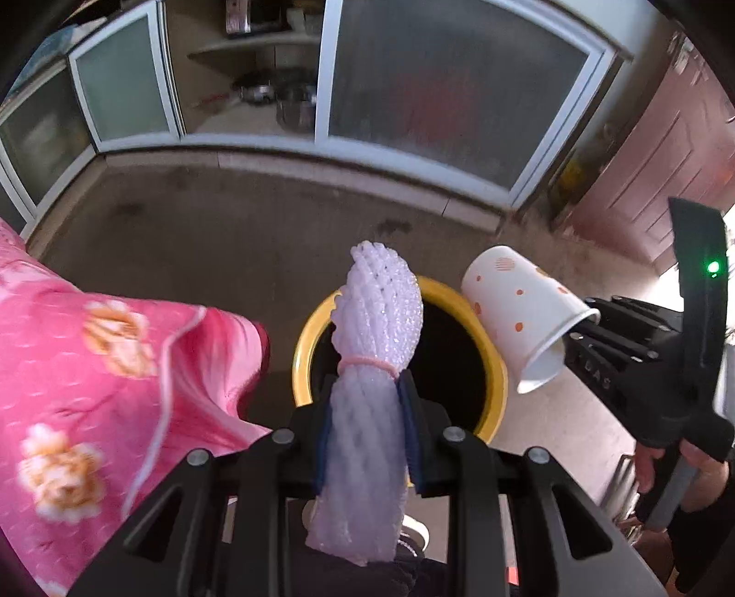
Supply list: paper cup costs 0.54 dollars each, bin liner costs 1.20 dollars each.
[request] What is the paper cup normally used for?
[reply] It is normally used for holding drinks.
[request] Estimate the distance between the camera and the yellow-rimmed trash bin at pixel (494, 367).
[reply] 34.3 centimeters
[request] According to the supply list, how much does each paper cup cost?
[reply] 0.54 dollars
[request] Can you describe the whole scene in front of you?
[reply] You are holding a white foam net above a dark bin with a yellow rim, while another black gripper on the right holds a white paper cup with orange dots. A pink floral cloth is on the left. Behind the bin are a grey floor, cabinets with framed panels and a reddish door.
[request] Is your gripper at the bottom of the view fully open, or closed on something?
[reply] Closed on something
